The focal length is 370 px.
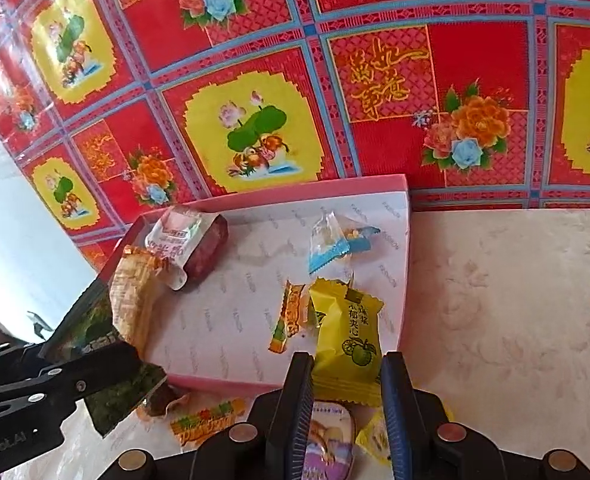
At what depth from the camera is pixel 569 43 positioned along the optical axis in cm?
15.6

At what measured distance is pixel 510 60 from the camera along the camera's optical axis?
18.2cm

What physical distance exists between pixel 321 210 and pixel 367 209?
0.130ft

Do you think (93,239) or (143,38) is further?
(93,239)

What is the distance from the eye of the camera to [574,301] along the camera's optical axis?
0.174 m

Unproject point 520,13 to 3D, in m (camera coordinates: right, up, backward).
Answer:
(0.127, 0.141, -0.158)

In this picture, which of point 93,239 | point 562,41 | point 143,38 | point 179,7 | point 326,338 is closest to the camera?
point 326,338

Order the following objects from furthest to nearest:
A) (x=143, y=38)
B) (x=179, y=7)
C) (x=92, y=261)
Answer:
(x=92, y=261)
(x=143, y=38)
(x=179, y=7)

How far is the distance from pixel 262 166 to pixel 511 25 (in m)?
0.218

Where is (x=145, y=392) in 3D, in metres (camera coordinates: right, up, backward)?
(-0.081, -0.078, -0.170)

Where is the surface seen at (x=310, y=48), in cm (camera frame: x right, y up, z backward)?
(0.6, 12.9, -22.2)

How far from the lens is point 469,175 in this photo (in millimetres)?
250

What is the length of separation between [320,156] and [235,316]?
0.137 metres

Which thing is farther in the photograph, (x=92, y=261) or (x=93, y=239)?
(x=92, y=261)

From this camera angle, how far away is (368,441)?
0.490 ft

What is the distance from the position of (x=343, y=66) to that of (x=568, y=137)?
6.56 inches

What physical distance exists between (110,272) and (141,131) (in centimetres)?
13.7

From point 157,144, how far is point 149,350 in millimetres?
182

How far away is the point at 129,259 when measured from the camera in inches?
11.49

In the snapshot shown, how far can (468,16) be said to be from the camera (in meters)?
0.174

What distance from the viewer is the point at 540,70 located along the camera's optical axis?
0.177 m

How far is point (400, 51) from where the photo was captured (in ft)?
0.676

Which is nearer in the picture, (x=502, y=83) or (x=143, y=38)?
(x=502, y=83)
